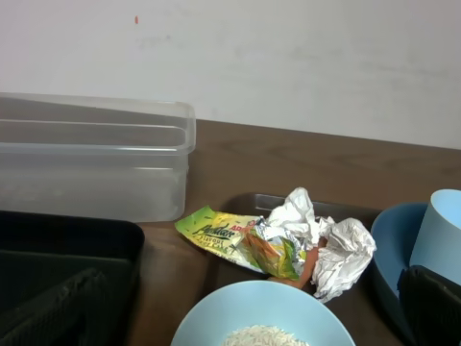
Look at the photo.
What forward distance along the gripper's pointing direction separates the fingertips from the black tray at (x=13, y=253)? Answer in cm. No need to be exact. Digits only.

15

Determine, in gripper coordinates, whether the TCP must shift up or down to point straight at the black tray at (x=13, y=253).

down

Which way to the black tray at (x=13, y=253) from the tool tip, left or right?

left

